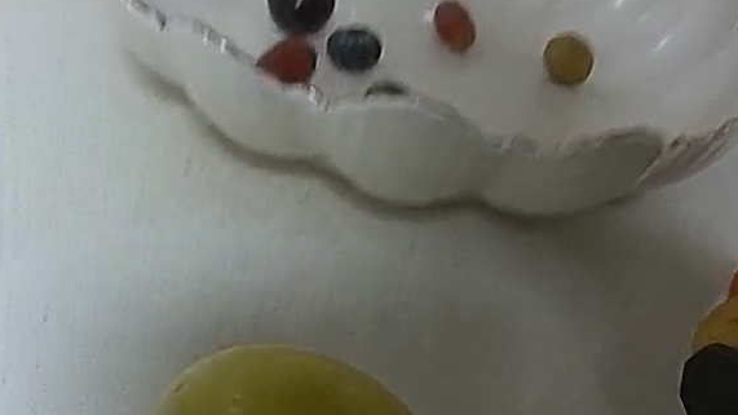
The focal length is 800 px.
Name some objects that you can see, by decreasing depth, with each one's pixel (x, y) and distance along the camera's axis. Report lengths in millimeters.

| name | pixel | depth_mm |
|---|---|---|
| small brown fruit | [568, 58] | 324 |
| dark grape | [352, 48] | 314 |

